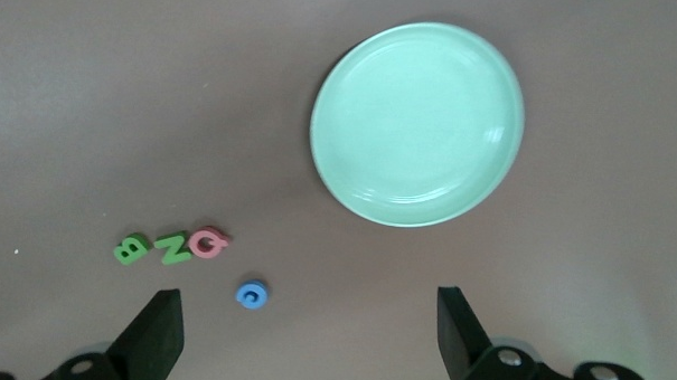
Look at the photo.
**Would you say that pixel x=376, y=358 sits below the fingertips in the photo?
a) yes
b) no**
a

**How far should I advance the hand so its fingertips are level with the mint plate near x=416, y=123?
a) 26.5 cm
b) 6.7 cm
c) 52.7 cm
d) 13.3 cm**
a

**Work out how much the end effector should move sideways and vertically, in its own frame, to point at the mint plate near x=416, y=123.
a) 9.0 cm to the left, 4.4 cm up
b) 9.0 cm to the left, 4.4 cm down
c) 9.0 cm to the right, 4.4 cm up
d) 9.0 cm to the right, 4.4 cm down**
c

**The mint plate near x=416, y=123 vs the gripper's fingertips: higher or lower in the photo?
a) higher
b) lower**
a

